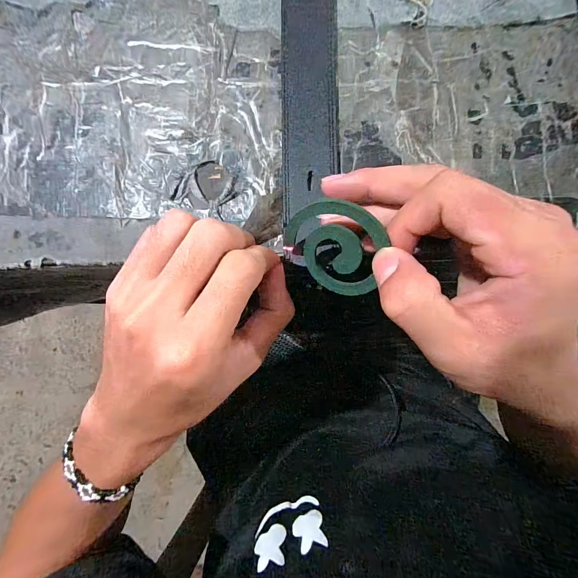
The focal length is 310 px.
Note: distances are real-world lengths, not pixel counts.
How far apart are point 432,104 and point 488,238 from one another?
0.119 m

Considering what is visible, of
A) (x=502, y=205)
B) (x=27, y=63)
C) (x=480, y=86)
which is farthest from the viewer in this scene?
(x=27, y=63)

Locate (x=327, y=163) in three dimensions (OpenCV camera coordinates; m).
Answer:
(0.023, -0.076, 0.188)

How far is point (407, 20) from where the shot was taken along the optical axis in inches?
7.62

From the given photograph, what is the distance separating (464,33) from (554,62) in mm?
56

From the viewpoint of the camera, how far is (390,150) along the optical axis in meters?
0.188

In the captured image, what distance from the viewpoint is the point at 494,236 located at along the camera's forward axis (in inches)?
4.54

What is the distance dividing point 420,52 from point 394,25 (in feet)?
0.080

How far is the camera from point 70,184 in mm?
204

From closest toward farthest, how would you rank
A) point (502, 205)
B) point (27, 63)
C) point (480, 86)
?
point (502, 205)
point (480, 86)
point (27, 63)

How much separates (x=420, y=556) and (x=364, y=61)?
0.374m

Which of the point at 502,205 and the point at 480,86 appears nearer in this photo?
the point at 502,205

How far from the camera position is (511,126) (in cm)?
18.3

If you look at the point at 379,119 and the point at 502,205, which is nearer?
the point at 502,205

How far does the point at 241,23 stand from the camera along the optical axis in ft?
0.666

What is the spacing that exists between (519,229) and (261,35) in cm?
19.6

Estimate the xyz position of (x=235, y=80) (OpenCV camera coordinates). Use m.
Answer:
(-0.034, -0.134, 0.200)

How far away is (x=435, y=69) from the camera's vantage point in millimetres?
190

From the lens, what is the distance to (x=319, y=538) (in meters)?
0.199

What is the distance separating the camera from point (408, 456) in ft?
0.949

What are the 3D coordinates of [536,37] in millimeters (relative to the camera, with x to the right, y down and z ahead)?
(150, -152, 187)

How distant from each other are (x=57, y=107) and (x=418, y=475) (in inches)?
16.04

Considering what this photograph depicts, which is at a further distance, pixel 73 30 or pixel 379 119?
pixel 73 30
